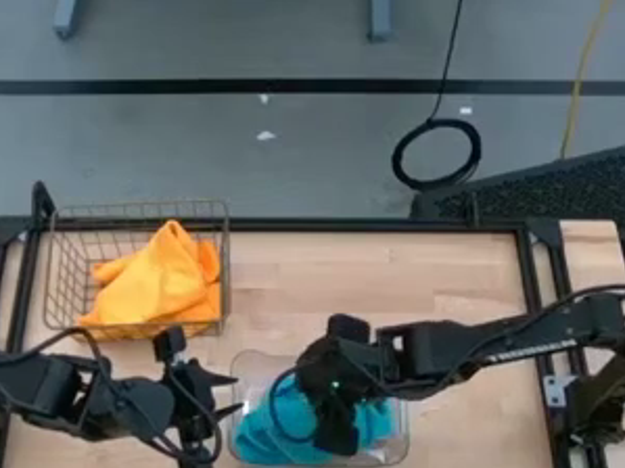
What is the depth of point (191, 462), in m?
0.783
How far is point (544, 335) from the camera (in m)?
0.685
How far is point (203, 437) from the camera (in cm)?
80.2
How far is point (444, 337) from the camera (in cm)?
73.8
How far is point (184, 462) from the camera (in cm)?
79.4
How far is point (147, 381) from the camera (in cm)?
68.9
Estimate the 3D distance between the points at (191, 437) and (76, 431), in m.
0.154
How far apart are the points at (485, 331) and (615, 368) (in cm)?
20.5
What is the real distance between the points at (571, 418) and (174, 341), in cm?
55.6
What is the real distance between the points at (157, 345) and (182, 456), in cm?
14.0
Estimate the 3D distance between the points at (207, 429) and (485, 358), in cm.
33.3
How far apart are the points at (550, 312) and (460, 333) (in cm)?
9.4
